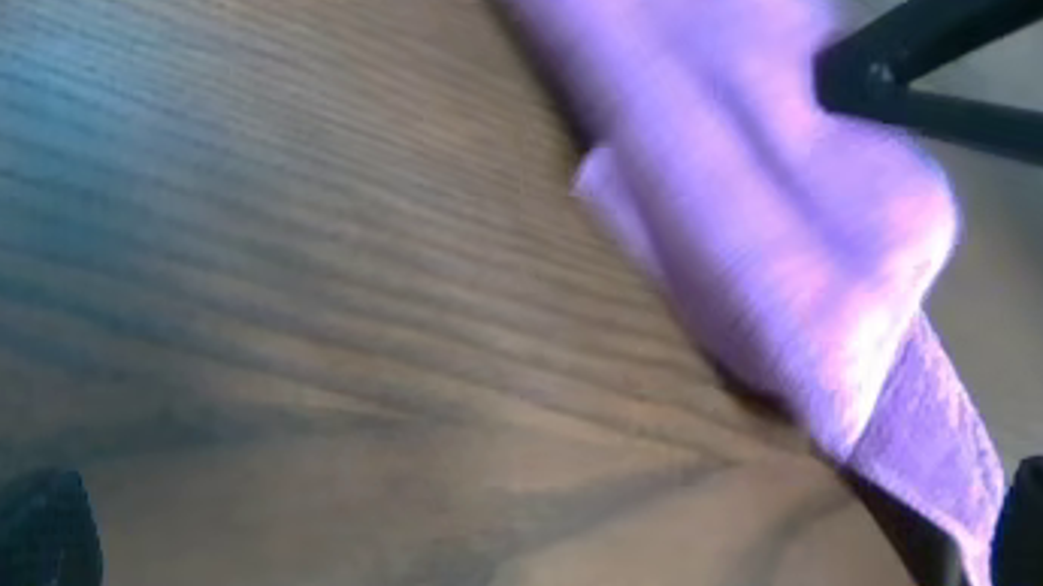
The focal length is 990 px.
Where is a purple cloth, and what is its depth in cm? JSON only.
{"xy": [772, 203], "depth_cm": 26.6}
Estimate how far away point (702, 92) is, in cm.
27.3
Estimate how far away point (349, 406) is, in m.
0.214
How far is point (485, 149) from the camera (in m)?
0.272
